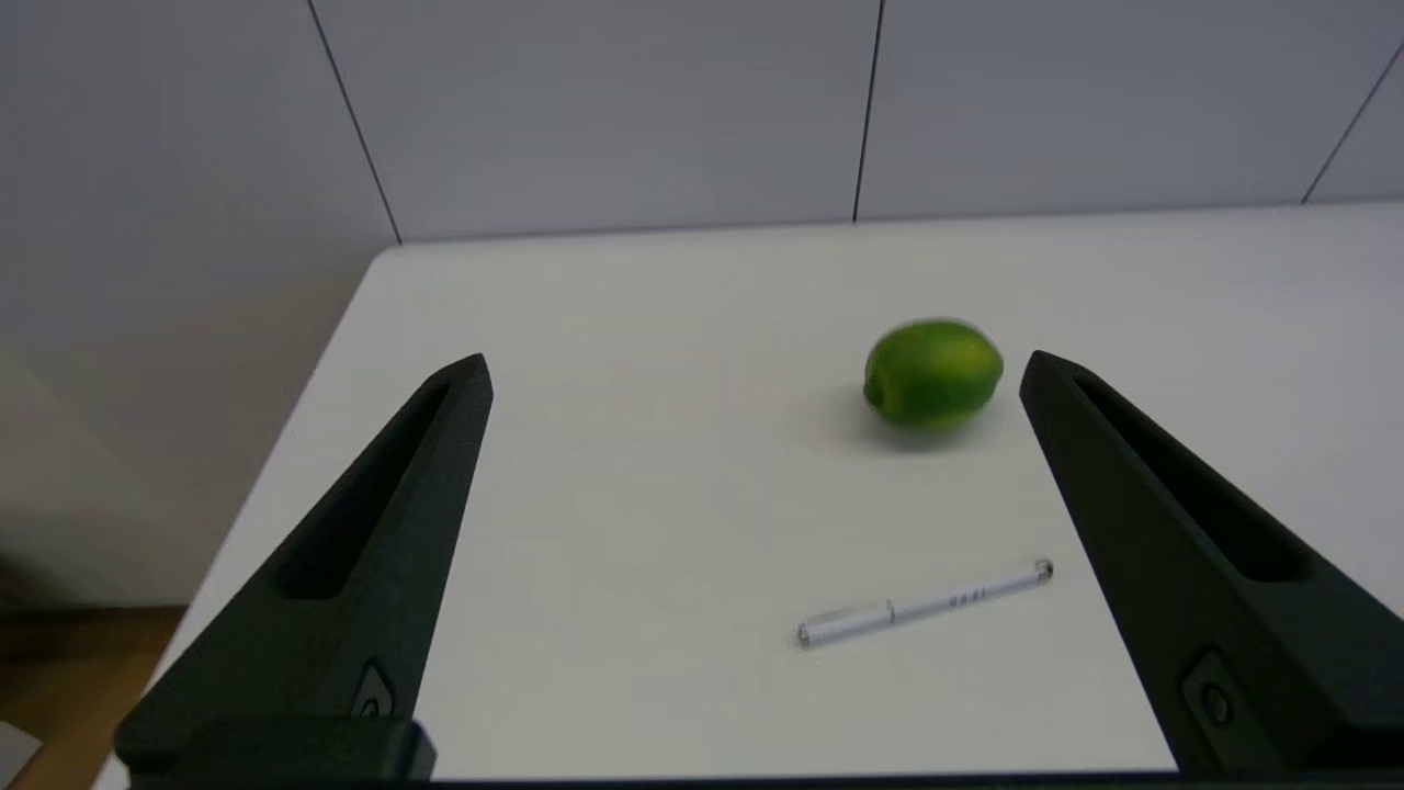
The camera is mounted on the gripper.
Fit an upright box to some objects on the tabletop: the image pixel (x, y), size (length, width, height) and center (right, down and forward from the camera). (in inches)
1. green lime: [924, 374], [3.0, 1.7, 2.6], [5.4, -0.1, 16.7] in

